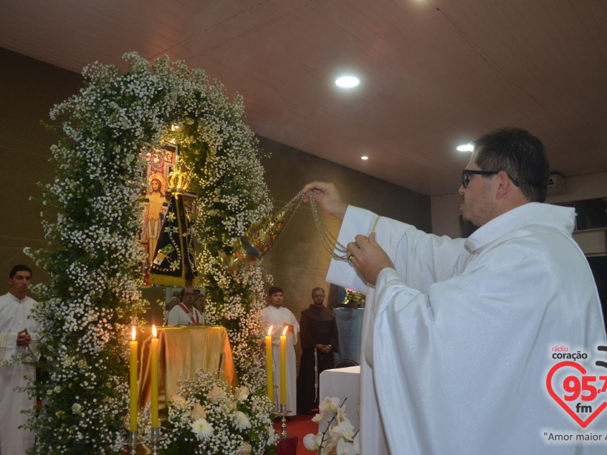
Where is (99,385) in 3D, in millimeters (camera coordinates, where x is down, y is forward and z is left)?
(911, 3108, 1170)

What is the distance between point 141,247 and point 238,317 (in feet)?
3.33

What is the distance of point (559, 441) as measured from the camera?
151 centimetres

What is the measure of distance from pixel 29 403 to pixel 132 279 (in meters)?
3.37

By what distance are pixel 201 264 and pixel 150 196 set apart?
62 centimetres

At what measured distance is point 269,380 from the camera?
120 inches

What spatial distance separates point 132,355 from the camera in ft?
7.90

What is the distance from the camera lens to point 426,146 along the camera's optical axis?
33.2 feet

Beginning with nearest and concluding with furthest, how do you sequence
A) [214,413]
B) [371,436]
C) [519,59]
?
[371,436] < [214,413] < [519,59]

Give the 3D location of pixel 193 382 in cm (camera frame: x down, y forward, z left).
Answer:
(93, 325, 66)

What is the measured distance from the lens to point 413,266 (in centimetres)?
252

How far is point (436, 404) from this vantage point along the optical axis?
1.50m

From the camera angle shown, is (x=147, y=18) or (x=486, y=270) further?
(x=147, y=18)

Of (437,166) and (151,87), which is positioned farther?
(437,166)

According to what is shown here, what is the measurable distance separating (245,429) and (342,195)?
27.4 ft

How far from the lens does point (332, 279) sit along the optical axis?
8.59 ft

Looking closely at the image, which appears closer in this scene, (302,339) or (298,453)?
(298,453)

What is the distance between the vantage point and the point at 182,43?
20.6 ft

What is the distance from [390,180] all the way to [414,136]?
3.21m

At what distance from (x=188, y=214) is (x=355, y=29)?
3.10 m

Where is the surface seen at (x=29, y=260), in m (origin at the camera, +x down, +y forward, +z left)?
(0.39, 6.48, 3.28)

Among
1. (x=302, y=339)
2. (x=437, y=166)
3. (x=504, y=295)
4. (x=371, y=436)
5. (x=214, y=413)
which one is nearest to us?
(x=504, y=295)

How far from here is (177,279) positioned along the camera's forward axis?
3.59 meters
